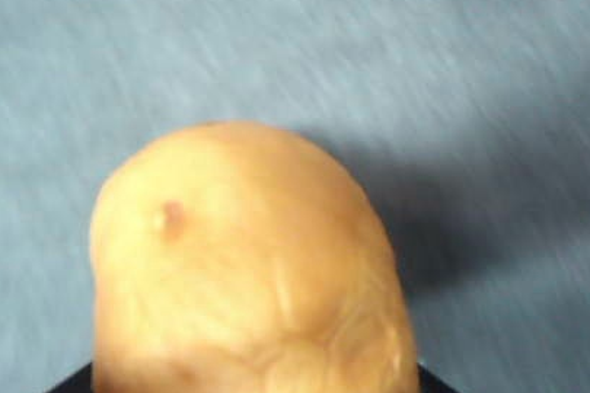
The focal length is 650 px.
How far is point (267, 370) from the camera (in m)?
0.08
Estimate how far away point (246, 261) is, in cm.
8.7
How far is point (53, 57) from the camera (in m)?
0.14
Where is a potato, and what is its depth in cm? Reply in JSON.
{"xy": [248, 334], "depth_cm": 8.4}
